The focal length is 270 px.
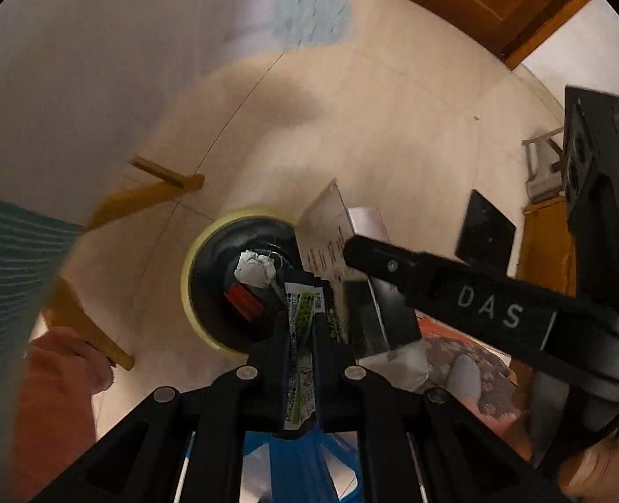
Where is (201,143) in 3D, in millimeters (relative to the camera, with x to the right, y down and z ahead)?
(-291, -291, 648)

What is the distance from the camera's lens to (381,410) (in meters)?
0.07

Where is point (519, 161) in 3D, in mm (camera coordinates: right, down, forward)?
(954, -404, 901)

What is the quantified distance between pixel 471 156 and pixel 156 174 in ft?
3.26

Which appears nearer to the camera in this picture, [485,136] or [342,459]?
[342,459]

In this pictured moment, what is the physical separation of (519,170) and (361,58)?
2.693ft

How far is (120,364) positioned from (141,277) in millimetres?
228

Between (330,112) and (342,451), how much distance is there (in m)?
0.88

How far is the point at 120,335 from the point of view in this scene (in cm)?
55.6

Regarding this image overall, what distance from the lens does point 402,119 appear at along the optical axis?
77.8cm

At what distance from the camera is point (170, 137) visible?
0.63 meters

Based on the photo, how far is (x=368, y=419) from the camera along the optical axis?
6.7 cm

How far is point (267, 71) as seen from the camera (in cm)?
71.3

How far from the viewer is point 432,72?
86.1 cm

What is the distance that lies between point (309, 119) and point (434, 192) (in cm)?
43.5

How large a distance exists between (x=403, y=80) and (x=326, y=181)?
55.6 centimetres

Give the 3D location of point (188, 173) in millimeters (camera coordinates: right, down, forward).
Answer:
(-313, -202, 632)

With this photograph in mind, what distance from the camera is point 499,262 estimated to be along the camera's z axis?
0.79m

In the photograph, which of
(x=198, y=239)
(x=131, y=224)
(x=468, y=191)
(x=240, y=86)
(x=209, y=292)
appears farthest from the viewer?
(x=468, y=191)

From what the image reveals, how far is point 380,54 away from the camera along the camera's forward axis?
0.82 meters

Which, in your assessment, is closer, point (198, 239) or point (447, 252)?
point (198, 239)

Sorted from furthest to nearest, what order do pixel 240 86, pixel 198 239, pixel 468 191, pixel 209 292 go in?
pixel 468 191 > pixel 240 86 > pixel 209 292 > pixel 198 239

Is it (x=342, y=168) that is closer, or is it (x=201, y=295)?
(x=201, y=295)
